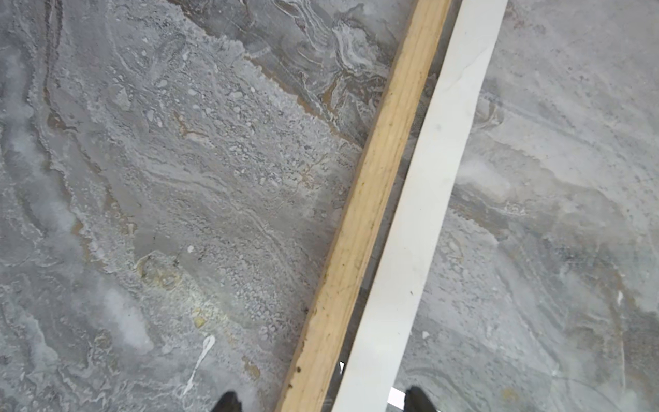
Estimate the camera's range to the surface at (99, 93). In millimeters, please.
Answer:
178 millimeters.
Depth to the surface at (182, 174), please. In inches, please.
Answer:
7.0 inches.
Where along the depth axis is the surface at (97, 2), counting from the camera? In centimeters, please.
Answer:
18.4 centimeters.
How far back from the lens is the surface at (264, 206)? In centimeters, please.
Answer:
17.9 centimeters.
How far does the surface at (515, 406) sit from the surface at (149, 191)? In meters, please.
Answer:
0.213 meters.
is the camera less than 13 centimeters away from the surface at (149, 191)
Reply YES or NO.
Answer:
NO.
